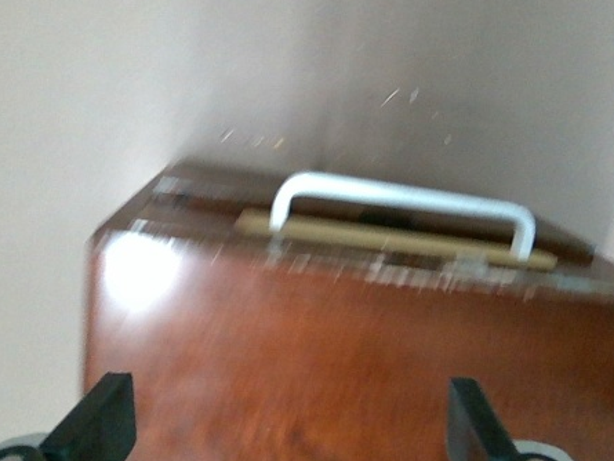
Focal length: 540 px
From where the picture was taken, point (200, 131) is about 456 mm away.
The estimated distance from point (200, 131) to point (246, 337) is 232 mm.
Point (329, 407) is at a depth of 297 mm.
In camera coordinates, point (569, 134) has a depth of 484 mm.
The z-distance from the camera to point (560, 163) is 491 mm.
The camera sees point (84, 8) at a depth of 424 mm.
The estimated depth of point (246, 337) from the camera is 282 mm.
